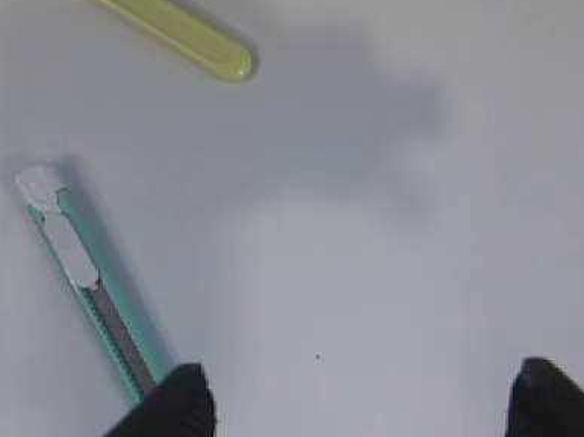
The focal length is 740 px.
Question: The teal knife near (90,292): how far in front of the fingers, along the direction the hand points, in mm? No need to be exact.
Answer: 140

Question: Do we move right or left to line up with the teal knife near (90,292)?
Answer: left

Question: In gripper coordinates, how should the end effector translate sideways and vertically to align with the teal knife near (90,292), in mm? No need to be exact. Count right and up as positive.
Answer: [-95, -61]

